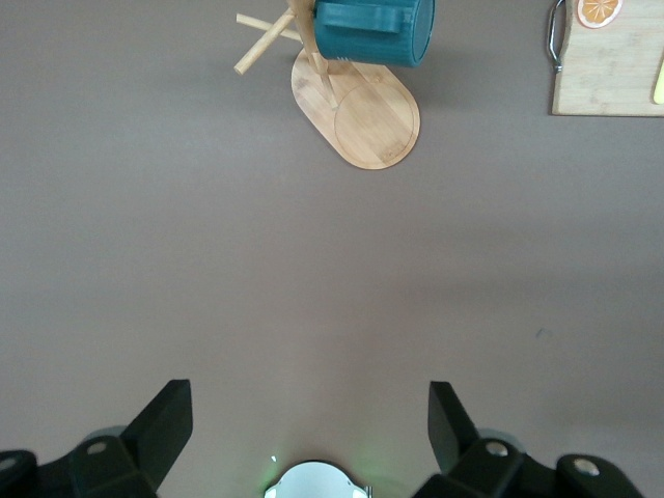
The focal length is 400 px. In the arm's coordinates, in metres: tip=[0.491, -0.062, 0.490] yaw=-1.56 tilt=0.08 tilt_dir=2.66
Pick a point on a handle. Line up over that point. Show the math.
Handle: at (367, 18)
Where the gripper would land: (340, 244)
Error right in the picture ~ 0.034 m
Error up in the picture ~ 0.230 m
Picture right, in the arm's axes = (cos(yaw), sin(yaw)) = (cos(-1.56), sin(-1.56)) = (0.011, -1.000)
Picture up, in the arm's axes = (-sin(yaw), cos(yaw)) = (1.000, 0.011)
Move = error right * picture right + error up * picture up = 0.034 * (0.011, -1.000) + 0.230 * (1.000, 0.011) = (0.230, -0.031) m
Target = tip + move = (0.491, -0.062) + (0.230, -0.031) = (0.721, -0.093) m
Length of the move = sqrt(0.230**2 + (-0.031)**2) = 0.232 m
Lined up to begin with (within 0.02 m)? 0.232 >= 0.02, so no
